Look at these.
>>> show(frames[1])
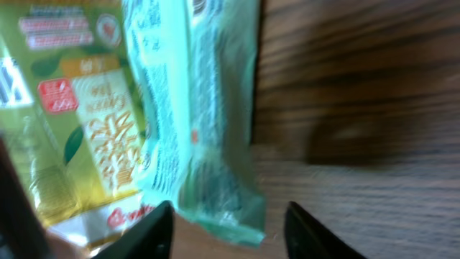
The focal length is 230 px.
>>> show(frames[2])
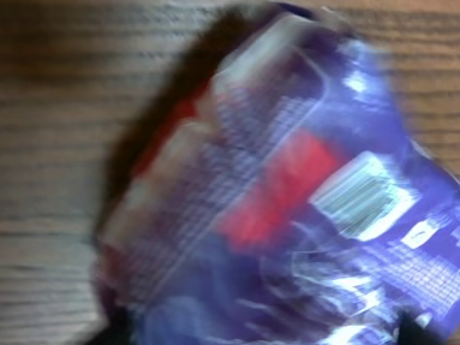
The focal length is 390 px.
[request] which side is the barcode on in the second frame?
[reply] right
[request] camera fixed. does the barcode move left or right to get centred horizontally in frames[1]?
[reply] right
